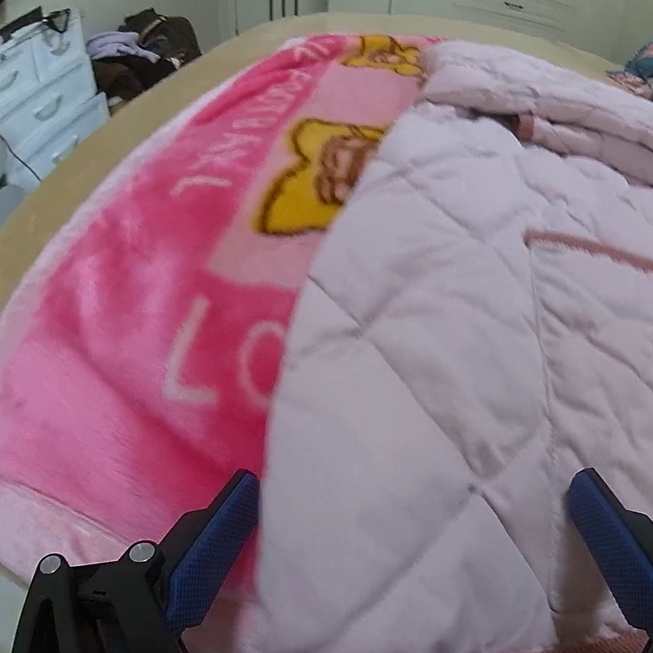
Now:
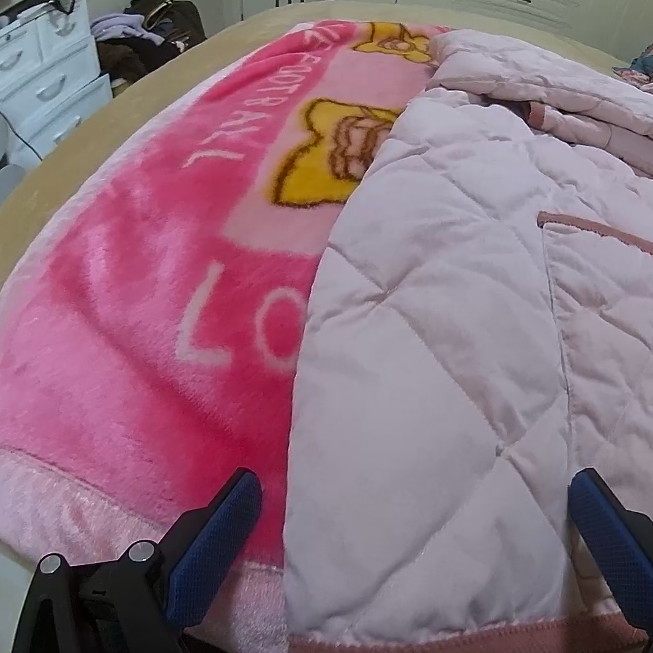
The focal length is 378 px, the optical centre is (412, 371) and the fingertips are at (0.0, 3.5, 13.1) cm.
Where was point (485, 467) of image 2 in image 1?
[458, 505]
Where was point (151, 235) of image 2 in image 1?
[140, 269]
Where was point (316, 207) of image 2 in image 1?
[301, 235]
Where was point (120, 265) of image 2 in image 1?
[111, 299]
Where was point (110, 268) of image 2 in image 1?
[101, 302]
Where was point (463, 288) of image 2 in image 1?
[441, 317]
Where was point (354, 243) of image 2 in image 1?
[332, 274]
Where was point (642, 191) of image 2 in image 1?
[636, 202]
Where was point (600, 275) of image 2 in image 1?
[589, 297]
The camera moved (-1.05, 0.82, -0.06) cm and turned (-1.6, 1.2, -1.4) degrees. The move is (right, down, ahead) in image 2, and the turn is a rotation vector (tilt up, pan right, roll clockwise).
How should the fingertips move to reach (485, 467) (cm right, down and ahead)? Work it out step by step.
Match in image 1: (458, 505)
Lens distortion: small
Without the rotation = (458, 505) rotated by (1.6, -1.2, 1.4) degrees = (446, 494)
Shift in x = 446 - 485 = -39 px
Pixels from centre = 446 - 412 = 34 px
Depth = (focal length * move right - pixels from centre * move ahead) / shift = (378 * (-1.05) - 34 * (-0.06)) / (-39) = (-396.9 - (-2.04)) / (-39) = -394.86 / (-39) = 10.1 cm
Right of the camera = (x - centre x) * depth / focal length = (485 - 412) * 10.1 / 378 = 2.0 cm
Down from the camera = (y - centre y) * depth / focal length = (467 - 371) * 10.1 / 378 = 2.6 cm
Offset = (right, down, depth) - fingertips = (2.0, 2.6, 10.1) - (0.0, 3.5, 13.1) = (2.0, -0.9, -3.0) cm
Is that point where the fingertips would close? maybe
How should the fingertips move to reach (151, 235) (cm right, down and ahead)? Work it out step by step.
Match in image 1: (140, 269)
Lens distortion: too large to triangulate
Depth by eye: about 16.0 cm
Right of the camera: about -14.3 cm
Down from the camera: about -7.4 cm
Offset = (right, down, depth) - fingertips = (-14.3, -7.4, 16.0) - (0.0, 3.5, 13.1) = (-14.3, -10.9, 2.9) cm
Is that point where the fingertips would close? no
